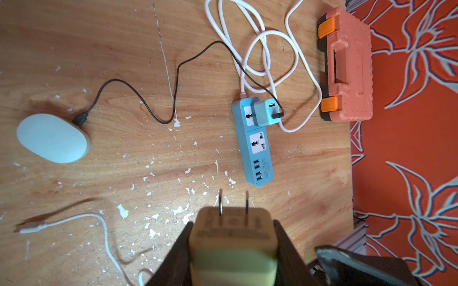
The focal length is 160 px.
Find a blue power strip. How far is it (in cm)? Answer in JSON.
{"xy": [258, 148], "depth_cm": 30.6}
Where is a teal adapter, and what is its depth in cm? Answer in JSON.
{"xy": [265, 112], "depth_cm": 26.3}
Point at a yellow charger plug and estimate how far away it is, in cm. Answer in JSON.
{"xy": [233, 237], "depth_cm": 7.2}
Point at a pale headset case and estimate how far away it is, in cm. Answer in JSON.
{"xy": [53, 137], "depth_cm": 17.8}
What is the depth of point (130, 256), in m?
0.230
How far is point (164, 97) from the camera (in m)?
0.255
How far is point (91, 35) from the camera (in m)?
0.212
